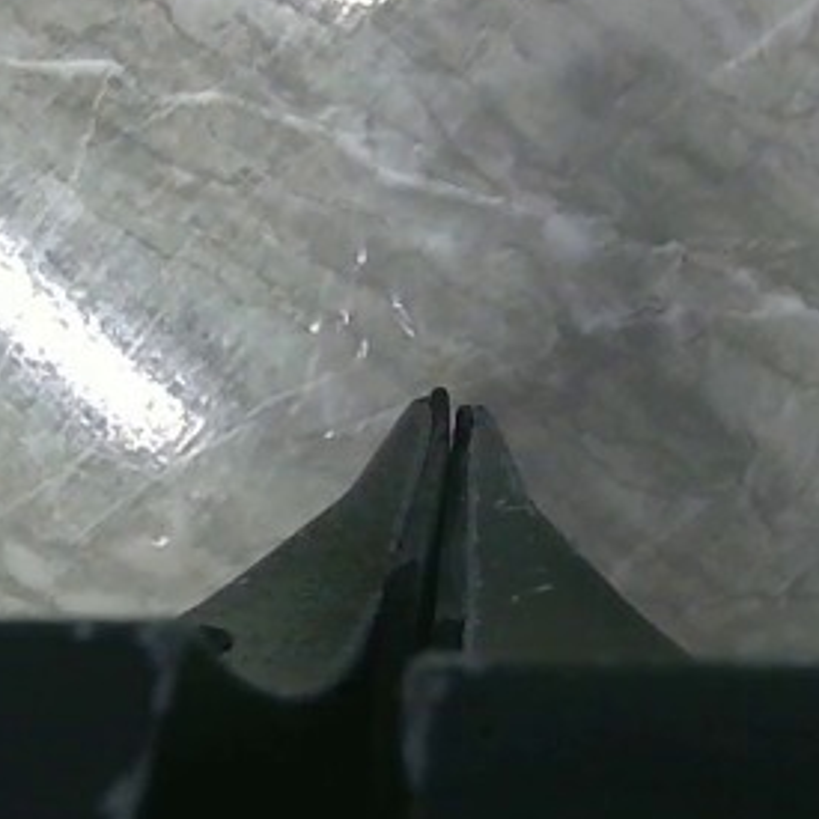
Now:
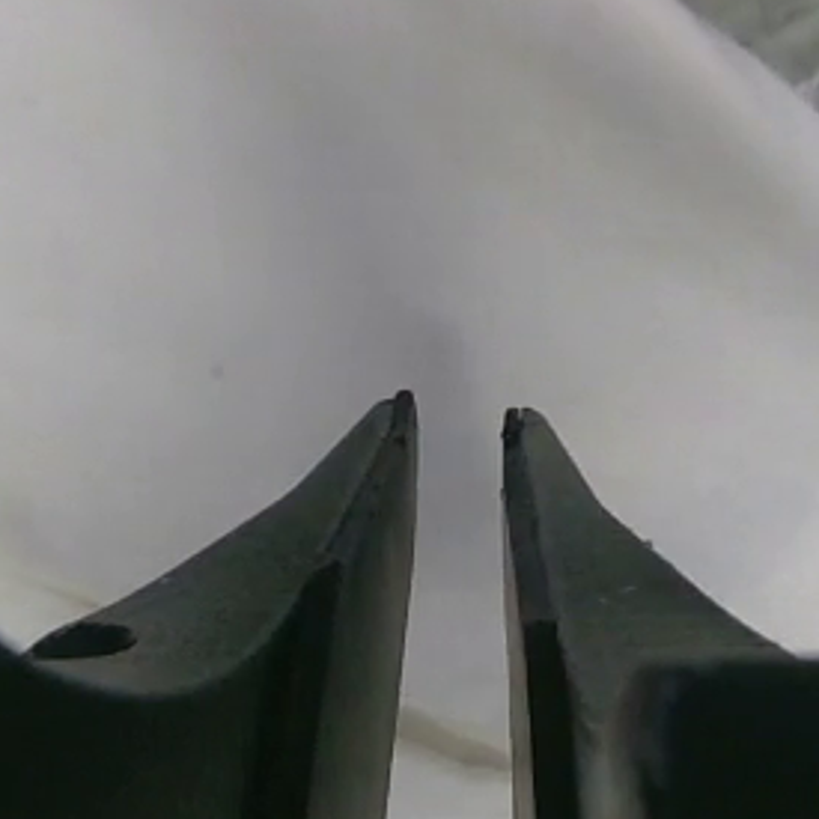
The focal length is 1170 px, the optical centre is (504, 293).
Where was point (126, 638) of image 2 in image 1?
on the gripper
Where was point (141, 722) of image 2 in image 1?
on the gripper
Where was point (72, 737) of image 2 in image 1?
on the gripper
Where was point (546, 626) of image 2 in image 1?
on the gripper
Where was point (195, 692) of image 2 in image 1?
on the gripper
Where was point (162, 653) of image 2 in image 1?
on the gripper
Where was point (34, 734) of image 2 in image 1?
on the gripper
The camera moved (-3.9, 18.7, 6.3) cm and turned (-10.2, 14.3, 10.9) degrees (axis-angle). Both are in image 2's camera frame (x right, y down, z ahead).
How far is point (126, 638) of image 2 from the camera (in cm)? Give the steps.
Same point in image 1: it moves with the camera, so can't triangulate
Depth by eye ~ 7.4 cm
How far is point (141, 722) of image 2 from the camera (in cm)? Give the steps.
Same point in image 1: it moves with the camera, so can't triangulate
Depth by eye ~ 4.4 cm
